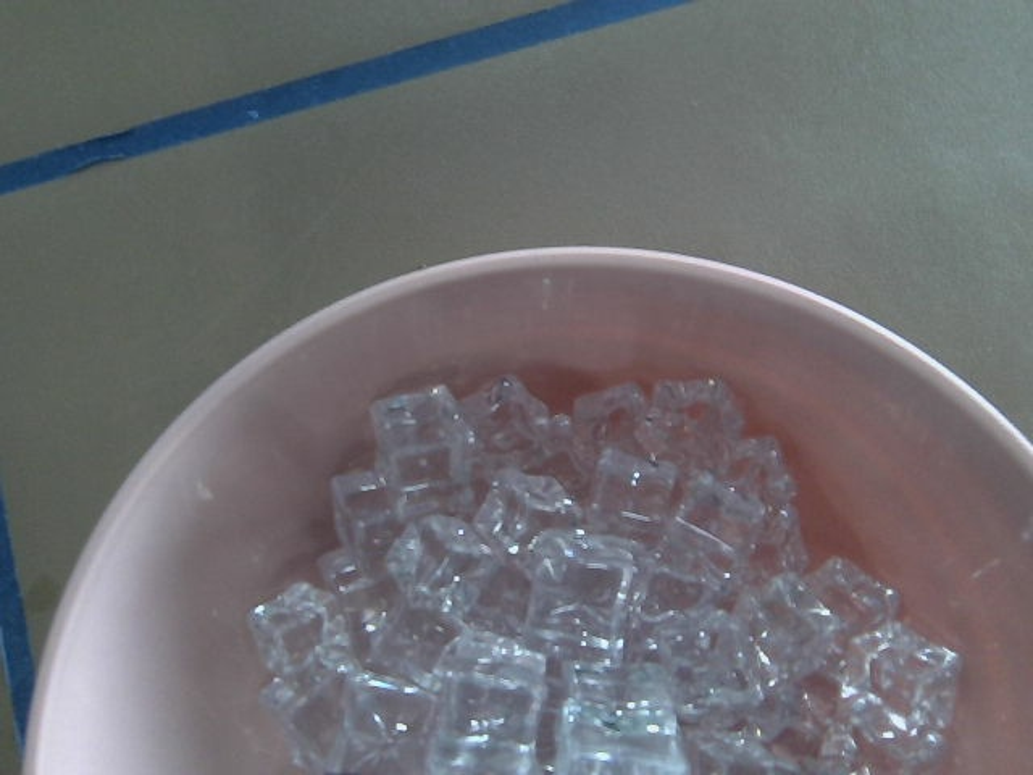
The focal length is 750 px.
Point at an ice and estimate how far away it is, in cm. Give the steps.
Position in the image: (489, 674)
Edges: (440, 701), (539, 711)
Apparent size = √((539 − 440)² + (711 − 701)²) = 100 px
Actual size ≈ 2.4 cm
Depth = focal length × actual size / apparent size = 750 × 2.4 / 100 = 18.0 cm
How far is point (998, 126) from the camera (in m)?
0.223
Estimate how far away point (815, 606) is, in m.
0.180
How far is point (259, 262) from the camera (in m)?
0.243
